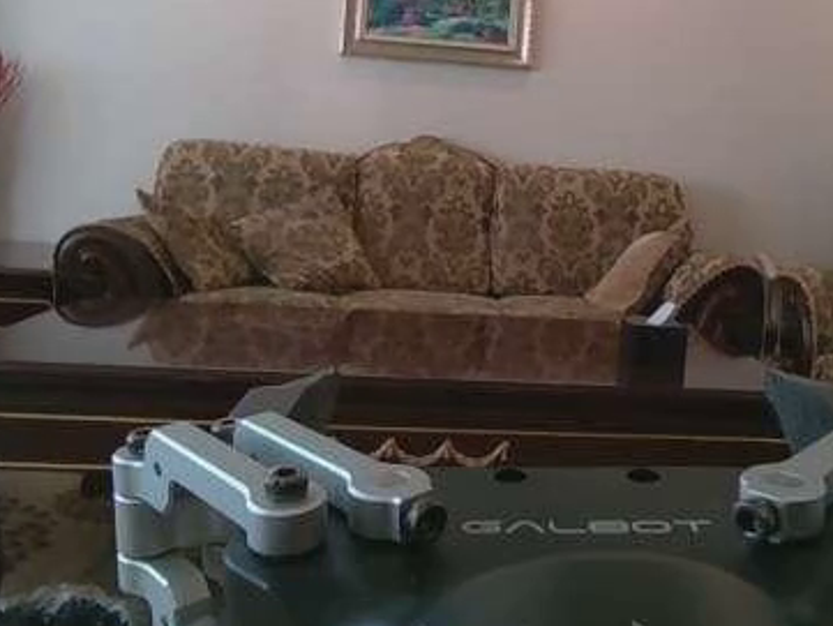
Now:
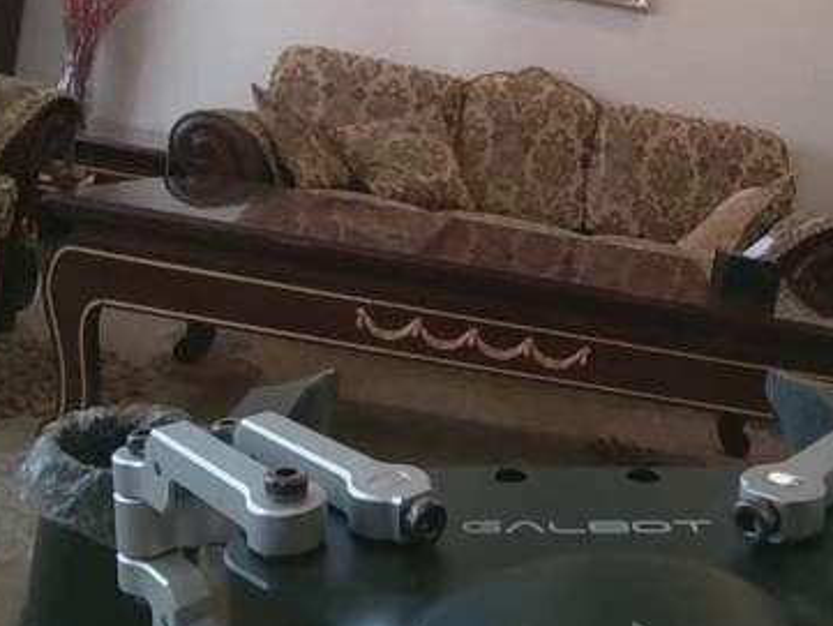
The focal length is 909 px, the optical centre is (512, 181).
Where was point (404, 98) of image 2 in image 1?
[297, 182]
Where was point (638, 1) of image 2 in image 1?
[520, 59]
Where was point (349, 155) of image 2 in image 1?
[247, 249]
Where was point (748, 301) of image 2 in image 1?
[658, 370]
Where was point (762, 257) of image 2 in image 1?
[667, 323]
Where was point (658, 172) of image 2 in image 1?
[559, 227]
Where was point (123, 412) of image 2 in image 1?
[29, 598]
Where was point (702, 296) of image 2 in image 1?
[613, 373]
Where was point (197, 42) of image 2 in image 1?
[74, 146]
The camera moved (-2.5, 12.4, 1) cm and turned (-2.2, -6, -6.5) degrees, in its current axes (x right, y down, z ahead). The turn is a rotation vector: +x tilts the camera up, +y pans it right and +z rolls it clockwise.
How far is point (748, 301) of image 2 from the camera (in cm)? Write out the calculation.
Same point in image 1: (658, 370)
Lens distortion: small
Without the rotation = (658, 370) rotated by (2.2, 6, 6.5) degrees = (735, 358)
Parallax in y = 358 - 301 = 57 px
Pixels from centre = 358 - 181 = 177 px
Depth = (focal length × move down - pixels from centre × move ahead) / parallax = (909 × 12.4 - 177 × 1) / 57 = (11271.6 - 177) / 57 = 11094.6 / 57 = 194.6 cm
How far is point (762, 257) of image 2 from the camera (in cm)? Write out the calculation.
Same point in image 1: (667, 323)
Lens distortion: small
Without the rotation = (667, 323) rotated by (2.2, 6, 6.5) degrees = (750, 313)
Parallax in y = 313 - 257 = 56 px
Pixels from centre = 313 - 181 = 132 px
Depth = (focal length × move down - pixels from centre × move ahead) / parallax = (909 × 12.4 - 132 × 1) / 56 = (11271.6 - 132) / 56 = 11139.6 / 56 = 198.9 cm
